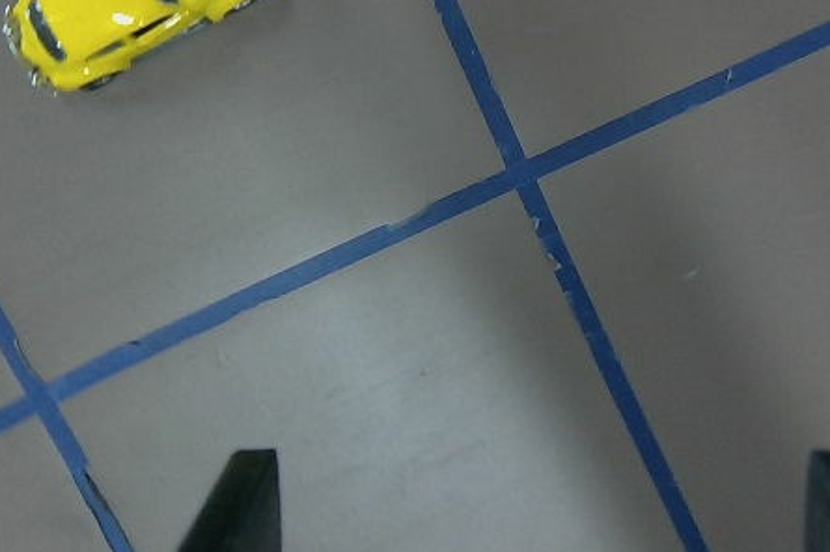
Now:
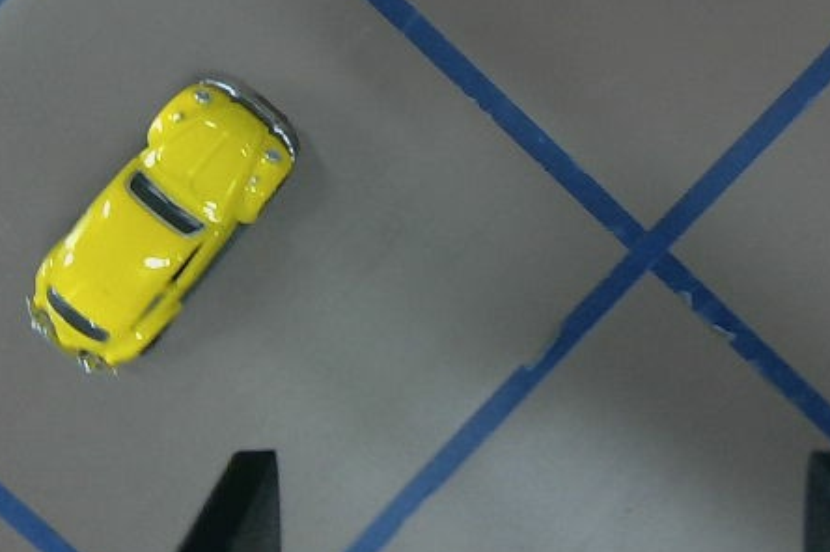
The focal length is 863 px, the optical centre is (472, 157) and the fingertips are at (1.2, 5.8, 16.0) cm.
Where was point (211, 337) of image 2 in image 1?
[142, 102]
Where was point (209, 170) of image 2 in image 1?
out of view
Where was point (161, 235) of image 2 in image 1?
out of view
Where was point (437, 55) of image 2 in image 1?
out of view
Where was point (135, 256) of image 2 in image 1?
[108, 7]
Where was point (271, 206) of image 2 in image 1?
[236, 15]
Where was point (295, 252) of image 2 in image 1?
[240, 61]
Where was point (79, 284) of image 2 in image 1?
[56, 9]
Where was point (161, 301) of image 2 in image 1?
[118, 48]
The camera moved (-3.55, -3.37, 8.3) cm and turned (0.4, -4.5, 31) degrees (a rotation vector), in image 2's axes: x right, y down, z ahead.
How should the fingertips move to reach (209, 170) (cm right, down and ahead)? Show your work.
In image 1: out of view, so can't triangulate
Estimated depth ≈ 28.2 cm
Right of the camera = (x - centre x) × depth / focal length = (209 - 472) × 28.2 / 863 = -8.6 cm
Down from the camera = (y - centre y) × depth / focal length = (170 - 157) × 28.2 / 863 = 0.4 cm
From the fingertips = (right, down, depth) - fingertips = (-8.6, 0.4, 28.2) - (1.2, 5.8, 16.0) = (-9.8, -5.4, 12.2) cm
Between the fingers? no
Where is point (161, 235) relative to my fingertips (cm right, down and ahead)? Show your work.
In image 1: out of view, so can't triangulate
Estimated depth ≈ 28.4 cm
Right of the camera = (x - centre x) × depth / focal length = (161 - 472) × 28.4 / 863 = -10.2 cm
Down from the camera = (y - centre y) × depth / focal length = (235 - 157) × 28.4 / 863 = 2.6 cm
From the fingertips = (right, down, depth) - fingertips = (-10.2, 2.6, 28.4) - (1.2, 5.8, 16.0) = (-11.4, -3.2, 12.4) cm
Between the fingers? no
